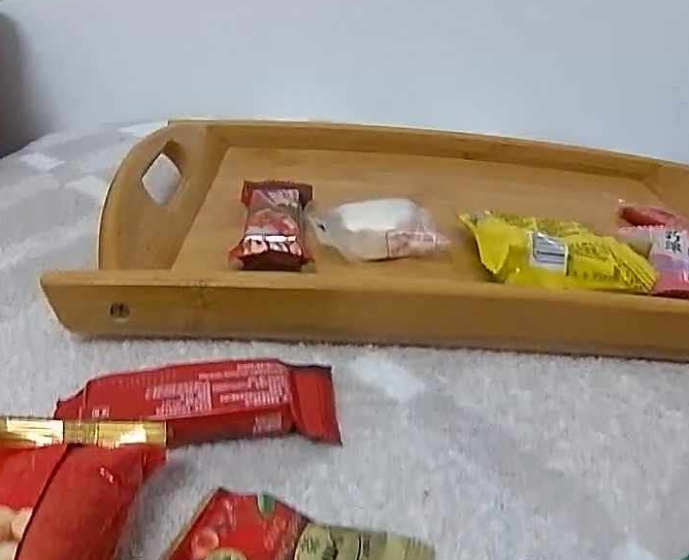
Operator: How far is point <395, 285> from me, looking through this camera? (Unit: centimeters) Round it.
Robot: 27 cm
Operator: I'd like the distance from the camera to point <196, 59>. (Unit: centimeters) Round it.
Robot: 69 cm
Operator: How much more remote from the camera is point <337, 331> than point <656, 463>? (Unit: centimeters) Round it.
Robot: 5 cm
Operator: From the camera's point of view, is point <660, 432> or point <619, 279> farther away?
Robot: point <619, 279>
